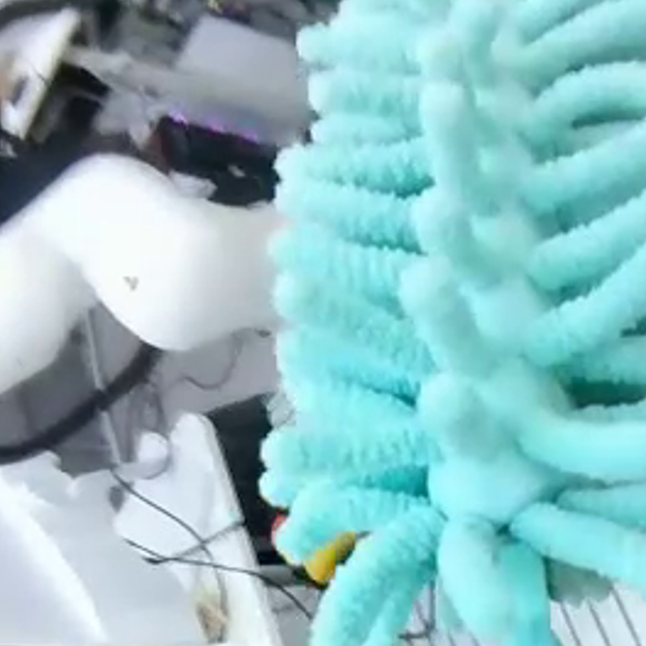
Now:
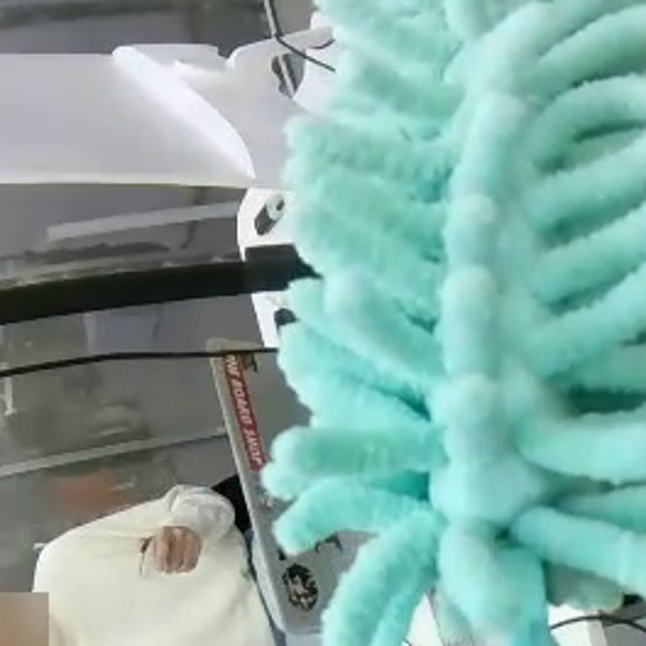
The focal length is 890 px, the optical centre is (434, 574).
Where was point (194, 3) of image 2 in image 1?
hidden
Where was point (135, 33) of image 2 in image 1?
out of view
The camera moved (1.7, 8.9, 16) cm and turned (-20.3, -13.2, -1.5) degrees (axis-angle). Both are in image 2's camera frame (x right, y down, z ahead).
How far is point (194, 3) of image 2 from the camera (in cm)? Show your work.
In image 1: hidden, so can't triangulate
Depth by eye: about 308.5 cm
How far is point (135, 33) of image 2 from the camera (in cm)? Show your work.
In image 1: out of view, so can't triangulate
Depth by eye: about 299.1 cm
